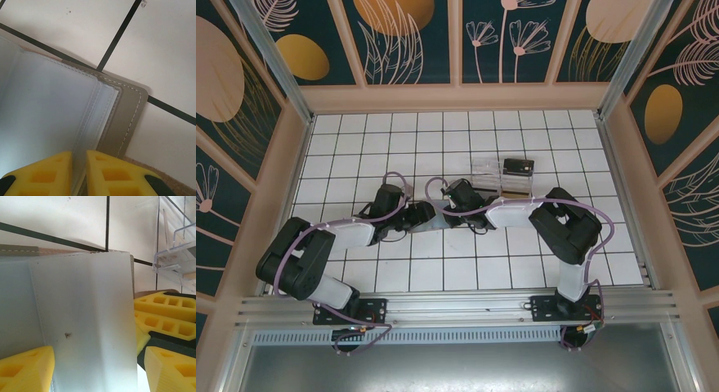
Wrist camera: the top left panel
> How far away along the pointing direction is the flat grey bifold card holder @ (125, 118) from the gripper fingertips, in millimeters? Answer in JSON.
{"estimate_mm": 14}
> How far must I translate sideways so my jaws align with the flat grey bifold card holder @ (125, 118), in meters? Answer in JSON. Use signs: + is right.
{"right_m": 0.028}
